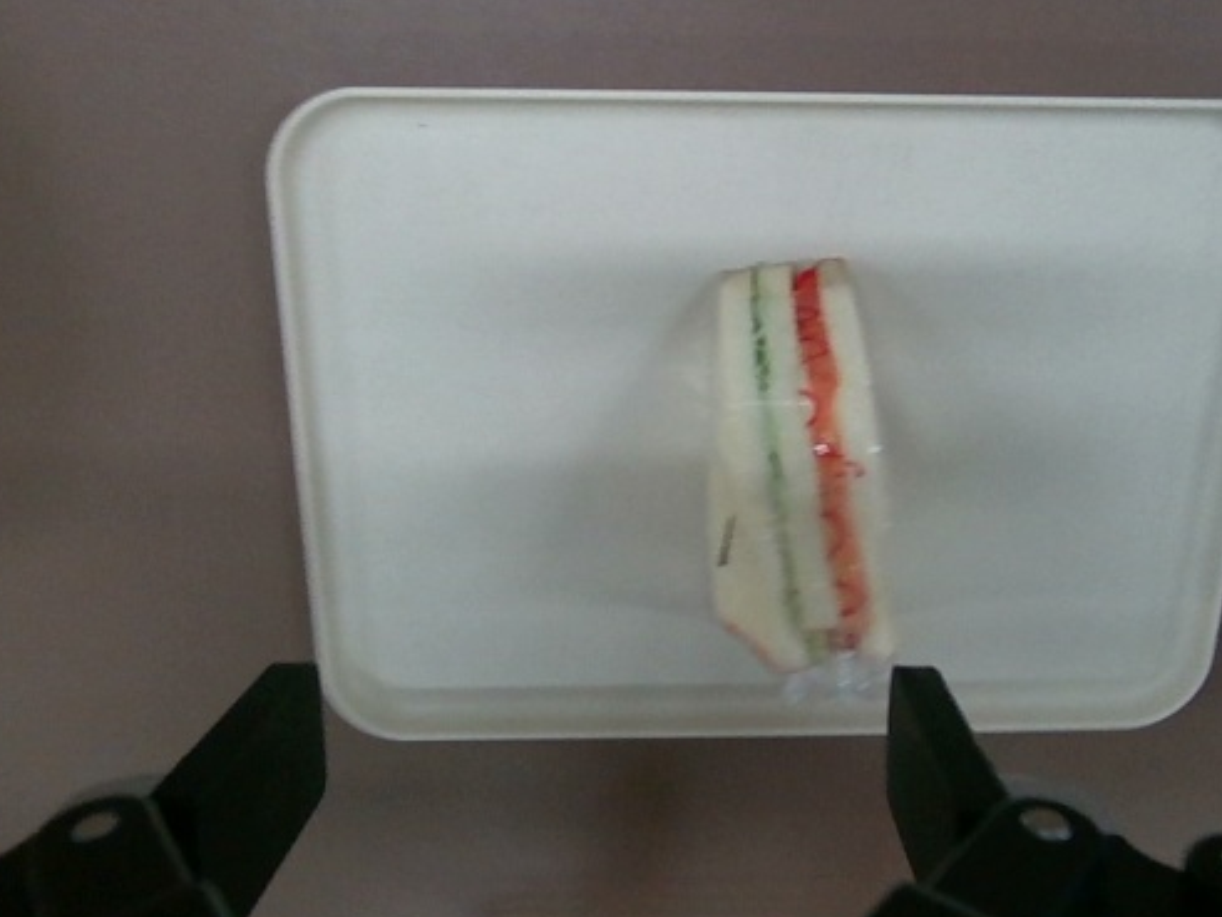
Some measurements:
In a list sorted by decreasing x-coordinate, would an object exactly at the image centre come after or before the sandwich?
After.
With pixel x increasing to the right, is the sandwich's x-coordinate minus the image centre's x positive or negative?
Positive.
